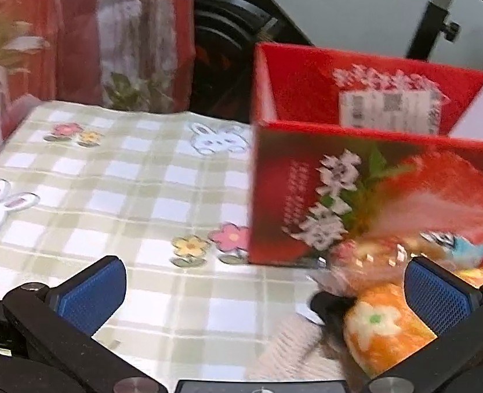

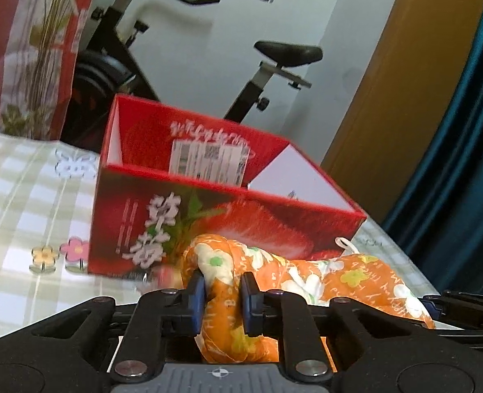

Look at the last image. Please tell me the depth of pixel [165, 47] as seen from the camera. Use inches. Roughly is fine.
About 47 in

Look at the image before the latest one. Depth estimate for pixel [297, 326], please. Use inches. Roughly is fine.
About 10 in

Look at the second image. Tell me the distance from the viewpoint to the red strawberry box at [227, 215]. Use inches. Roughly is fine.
About 11 in

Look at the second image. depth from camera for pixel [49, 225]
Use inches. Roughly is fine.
About 12 in

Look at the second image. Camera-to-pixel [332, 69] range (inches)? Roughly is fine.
About 43 in

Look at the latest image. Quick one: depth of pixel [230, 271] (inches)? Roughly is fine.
About 6 in

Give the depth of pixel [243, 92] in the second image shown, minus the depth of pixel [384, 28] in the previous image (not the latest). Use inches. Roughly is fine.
-8 in

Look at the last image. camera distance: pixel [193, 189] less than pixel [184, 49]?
Yes

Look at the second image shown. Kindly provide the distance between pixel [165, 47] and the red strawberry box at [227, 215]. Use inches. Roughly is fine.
About 46 in

